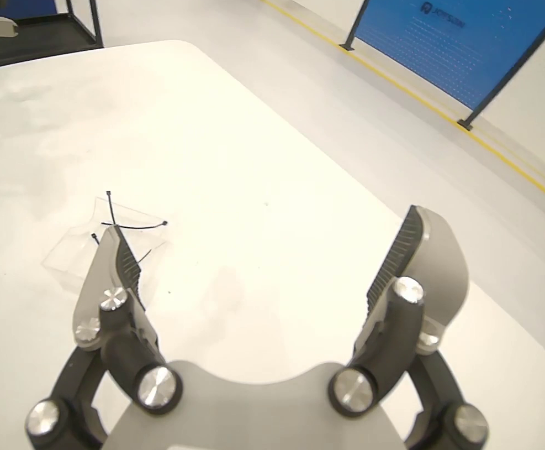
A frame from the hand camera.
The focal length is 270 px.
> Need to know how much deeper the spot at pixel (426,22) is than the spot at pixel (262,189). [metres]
1.82
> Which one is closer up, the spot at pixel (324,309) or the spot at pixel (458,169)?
spot at pixel (324,309)
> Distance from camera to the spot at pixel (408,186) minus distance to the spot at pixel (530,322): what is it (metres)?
0.38
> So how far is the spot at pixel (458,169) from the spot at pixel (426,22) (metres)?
1.40
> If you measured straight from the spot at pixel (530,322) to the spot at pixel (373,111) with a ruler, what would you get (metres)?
1.73
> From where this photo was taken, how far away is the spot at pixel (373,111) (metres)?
2.19
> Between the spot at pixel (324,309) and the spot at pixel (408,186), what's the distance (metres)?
1.68
